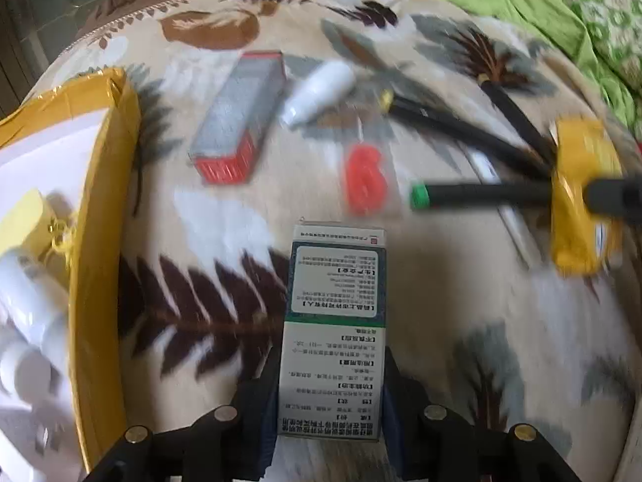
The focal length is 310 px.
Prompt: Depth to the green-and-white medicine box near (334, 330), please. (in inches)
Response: 3.8 inches

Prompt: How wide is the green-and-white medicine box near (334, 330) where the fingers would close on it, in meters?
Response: 0.033 meters

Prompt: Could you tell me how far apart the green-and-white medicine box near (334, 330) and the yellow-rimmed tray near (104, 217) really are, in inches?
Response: 4.7 inches

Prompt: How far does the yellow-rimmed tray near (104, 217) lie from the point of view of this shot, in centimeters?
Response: 11.5 centimeters

